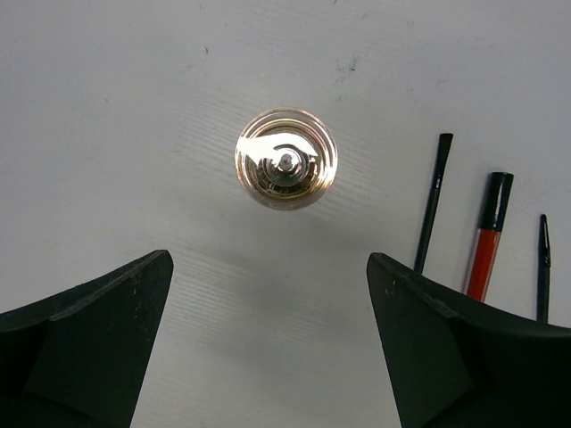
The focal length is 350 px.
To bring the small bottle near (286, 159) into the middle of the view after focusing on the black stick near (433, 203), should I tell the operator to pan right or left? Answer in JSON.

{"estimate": "left"}

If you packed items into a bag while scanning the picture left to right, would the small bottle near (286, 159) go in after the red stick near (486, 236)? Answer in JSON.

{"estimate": "no"}

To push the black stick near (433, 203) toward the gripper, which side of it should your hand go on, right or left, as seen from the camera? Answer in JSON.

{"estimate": "right"}

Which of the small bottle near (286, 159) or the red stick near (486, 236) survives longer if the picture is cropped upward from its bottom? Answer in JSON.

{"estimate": "the small bottle"}

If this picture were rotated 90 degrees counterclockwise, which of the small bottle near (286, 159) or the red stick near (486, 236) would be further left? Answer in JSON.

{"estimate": "the small bottle"}

